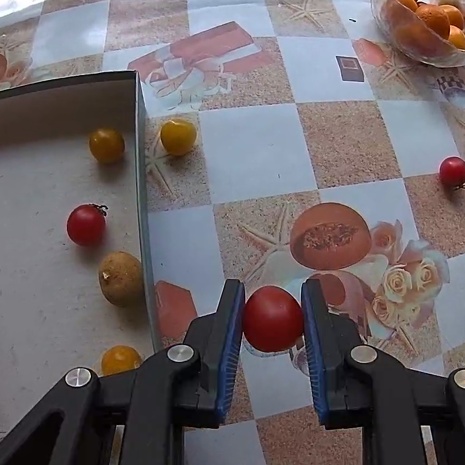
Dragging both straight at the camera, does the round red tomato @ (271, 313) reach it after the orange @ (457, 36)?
no
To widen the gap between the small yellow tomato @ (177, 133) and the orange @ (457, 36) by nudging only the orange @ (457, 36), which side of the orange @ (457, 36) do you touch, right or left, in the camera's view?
left
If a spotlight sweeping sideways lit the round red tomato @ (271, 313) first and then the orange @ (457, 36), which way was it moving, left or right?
right
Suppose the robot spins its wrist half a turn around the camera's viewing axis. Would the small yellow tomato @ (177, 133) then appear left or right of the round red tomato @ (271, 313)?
right
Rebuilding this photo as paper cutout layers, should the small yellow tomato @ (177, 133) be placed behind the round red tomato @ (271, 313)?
yes
